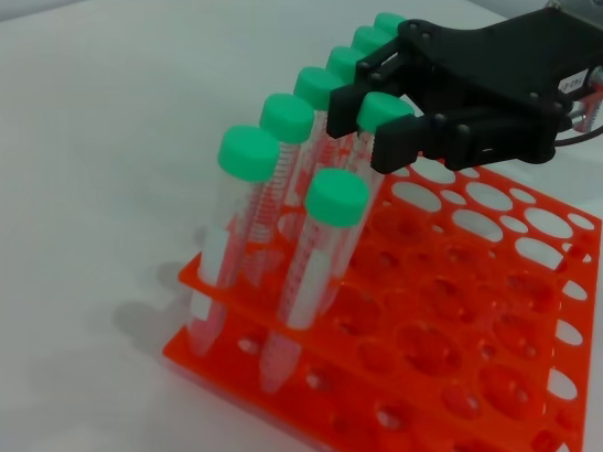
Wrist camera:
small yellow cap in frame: no
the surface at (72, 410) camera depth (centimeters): 27
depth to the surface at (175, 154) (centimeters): 43
